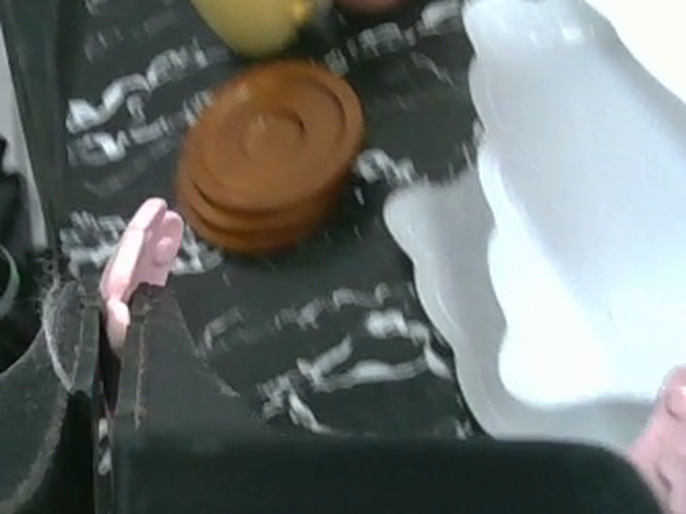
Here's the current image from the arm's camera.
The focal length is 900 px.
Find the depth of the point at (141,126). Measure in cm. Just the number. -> 61.2
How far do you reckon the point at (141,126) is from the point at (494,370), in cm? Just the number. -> 29.8
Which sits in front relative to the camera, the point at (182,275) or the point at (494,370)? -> point at (494,370)
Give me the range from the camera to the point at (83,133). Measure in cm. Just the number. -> 62.2
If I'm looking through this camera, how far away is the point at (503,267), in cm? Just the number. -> 34.3
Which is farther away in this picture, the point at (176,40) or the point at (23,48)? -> point at (176,40)
